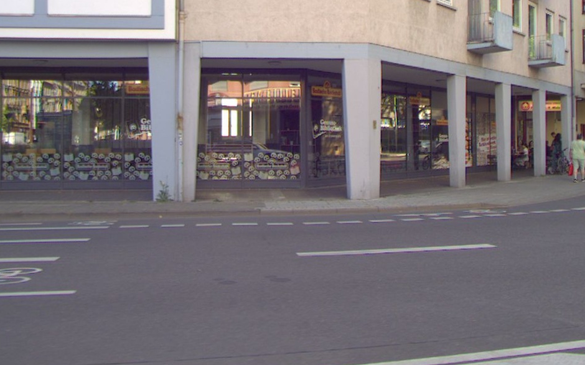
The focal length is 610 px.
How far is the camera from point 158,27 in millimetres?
14049

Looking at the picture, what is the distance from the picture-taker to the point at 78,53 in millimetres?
16556

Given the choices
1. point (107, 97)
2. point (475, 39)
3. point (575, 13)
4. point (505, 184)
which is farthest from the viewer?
point (575, 13)

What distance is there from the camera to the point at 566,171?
75.5ft

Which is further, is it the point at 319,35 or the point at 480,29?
the point at 480,29

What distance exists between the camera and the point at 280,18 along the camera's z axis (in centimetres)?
1470

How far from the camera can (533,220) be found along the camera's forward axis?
10061 millimetres

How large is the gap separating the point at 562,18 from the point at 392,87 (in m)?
8.93

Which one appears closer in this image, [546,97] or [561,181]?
[561,181]

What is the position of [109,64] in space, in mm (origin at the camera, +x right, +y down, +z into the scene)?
(-5691, -3502, 18578)

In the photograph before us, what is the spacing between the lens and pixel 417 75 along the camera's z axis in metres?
23.3

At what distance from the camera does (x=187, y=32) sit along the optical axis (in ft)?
47.6

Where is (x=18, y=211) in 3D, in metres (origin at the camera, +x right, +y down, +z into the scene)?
(-5.36, 0.54, 11.92)

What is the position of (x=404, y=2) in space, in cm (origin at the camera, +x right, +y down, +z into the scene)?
(306, -472, 1645)

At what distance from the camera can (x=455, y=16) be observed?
1890 cm

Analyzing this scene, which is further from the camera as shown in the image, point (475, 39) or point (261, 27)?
point (475, 39)

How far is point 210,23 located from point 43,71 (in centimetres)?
852

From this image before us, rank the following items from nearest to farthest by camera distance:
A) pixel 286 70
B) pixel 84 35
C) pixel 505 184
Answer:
pixel 84 35
pixel 505 184
pixel 286 70

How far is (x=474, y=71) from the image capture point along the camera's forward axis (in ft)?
72.7

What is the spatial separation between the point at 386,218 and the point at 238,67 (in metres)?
8.68

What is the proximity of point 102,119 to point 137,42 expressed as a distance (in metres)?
9.89

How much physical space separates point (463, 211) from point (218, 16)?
7266mm

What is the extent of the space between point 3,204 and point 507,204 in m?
10.5
